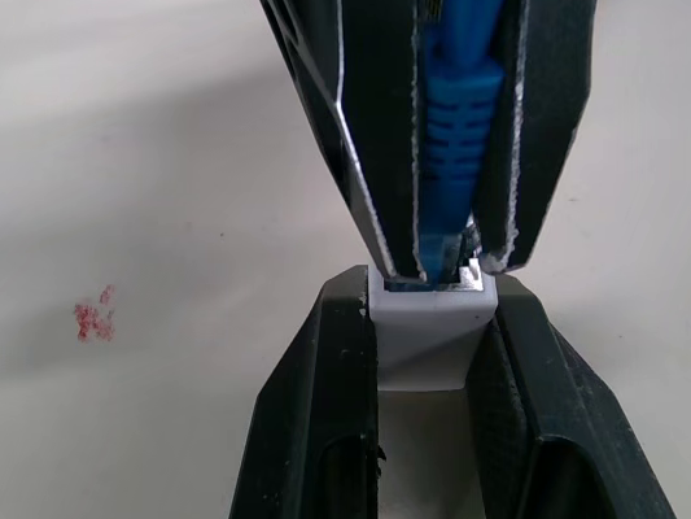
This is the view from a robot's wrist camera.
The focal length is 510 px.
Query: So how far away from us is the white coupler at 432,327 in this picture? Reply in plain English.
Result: The distance between the lens and the white coupler at 432,327 is 7.6 centimeters.
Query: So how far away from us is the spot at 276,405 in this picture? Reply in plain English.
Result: The distance between the lens and the spot at 276,405 is 6.6 centimeters.
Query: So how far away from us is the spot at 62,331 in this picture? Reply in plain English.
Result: The distance between the lens and the spot at 62,331 is 11.0 centimeters.
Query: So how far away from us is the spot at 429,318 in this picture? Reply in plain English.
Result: The distance between the lens and the spot at 429,318 is 7.5 centimeters.
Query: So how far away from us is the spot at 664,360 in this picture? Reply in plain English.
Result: The distance between the lens and the spot at 664,360 is 9.8 centimeters.
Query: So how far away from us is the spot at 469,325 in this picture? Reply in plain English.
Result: The distance between the lens and the spot at 469,325 is 7.7 centimeters.
